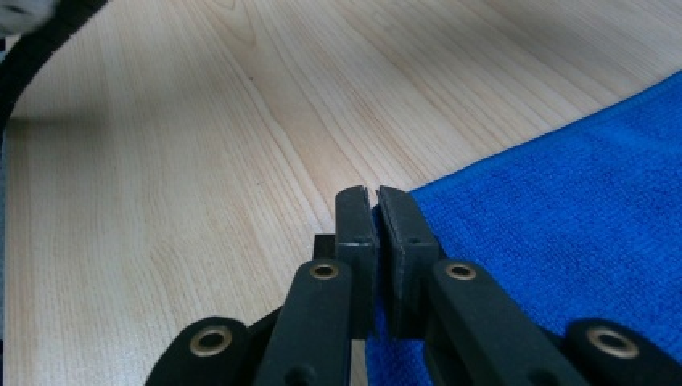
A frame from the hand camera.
Of the spot at pixel (116, 312) and the spot at pixel (126, 139), nearest the camera position is the spot at pixel (116, 312).
Between the spot at pixel (583, 365) and the spot at pixel (644, 307), the one that comes first in depth is the spot at pixel (583, 365).
A string stretched from the spot at pixel (126, 139) to the spot at pixel (269, 209) would measure 84 mm.
The spot at pixel (566, 142) is farther from the camera than the spot at pixel (110, 303) by 24 mm.
From the lens, the spot at pixel (269, 209) is about 139 mm away.
Measured in 3D, the distance from the spot at pixel (110, 303) to the spot at pixel (583, 365) is 139 mm.
